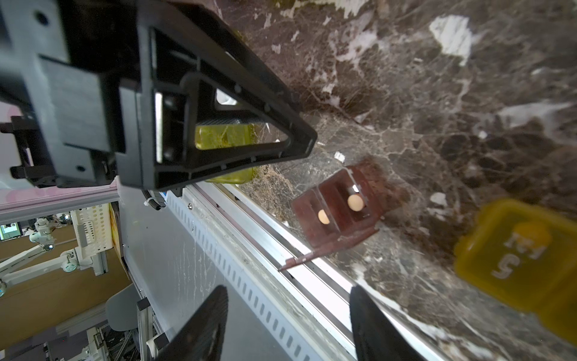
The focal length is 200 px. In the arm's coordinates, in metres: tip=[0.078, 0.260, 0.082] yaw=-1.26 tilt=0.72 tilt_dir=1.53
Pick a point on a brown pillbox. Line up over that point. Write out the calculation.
Brown pillbox: at (340, 206)
Spot straight below the gripper: (352, 233)
Error right in the picture ≈ -0.004 m
Error up in the picture ≈ 0.024 m
Picture right, in the arm's axes = (cos(yaw), sin(yaw)) = (cos(-1.26), sin(-1.26)) = (0.306, -0.952)
Picture up, in the arm's axes = (-sin(yaw), cos(yaw)) = (0.952, 0.306)
Move = error right × picture right + error up × picture up = -0.004 × (0.306, -0.952) + 0.024 × (0.952, 0.306) = (0.022, 0.011) m
Goal = tip + move = (0.078, 0.260) + (0.022, 0.011) = (0.100, 0.271) m
Distance to move = √(0.022² + 0.011²) = 0.025 m
Lined up to begin with (within 0.02 m)? 0.025 ≥ 0.02, so no
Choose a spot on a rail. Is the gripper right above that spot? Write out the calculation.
Rail: at (281, 238)
Spot straight below the gripper: (352, 233)
Error right in the picture ≈ -0.072 m
Error up in the picture ≈ -0.028 m
Picture right, in the arm's axes = (cos(yaw), sin(yaw)) = (cos(-1.26), sin(-1.26)) = (0.306, -0.952)
Picture up, in the arm's axes = (-sin(yaw), cos(yaw)) = (0.952, 0.306)
Move = error right × picture right + error up × picture up = -0.072 × (0.306, -0.952) + (-0.028) × (0.952, 0.306) = (-0.049, 0.060) m
Goal = tip + move = (0.078, 0.260) + (-0.049, 0.060) = (0.029, 0.320) m
Distance to move = √((-0.049)² + 0.060²) = 0.077 m
Lined up (within 0.02 m)? 0.077 ≥ 0.02, so no
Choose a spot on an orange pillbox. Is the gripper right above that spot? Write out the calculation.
Orange pillbox: at (515, 253)
Spot straight below the gripper: (352, 233)
Error right in the picture ≈ 0.075 m
Error up in the picture ≈ 0.025 m (measured in the arm's xy plane; from this camera angle, the point appears below the landing spot)
Picture right, in the arm's axes = (cos(yaw), sin(yaw)) = (cos(-1.26), sin(-1.26)) = (0.306, -0.952)
Picture up, in the arm's axes = (-sin(yaw), cos(yaw)) = (0.952, 0.306)
Move = error right × picture right + error up × picture up = 0.075 × (0.306, -0.952) + 0.025 × (0.952, 0.306) = (0.047, -0.064) m
Goal = tip + move = (0.078, 0.260) + (0.047, -0.064) = (0.125, 0.196) m
Distance to move = √(0.047² + (-0.064)²) = 0.079 m
Lined up (within 0.02 m)? 0.079 ≥ 0.02, so no
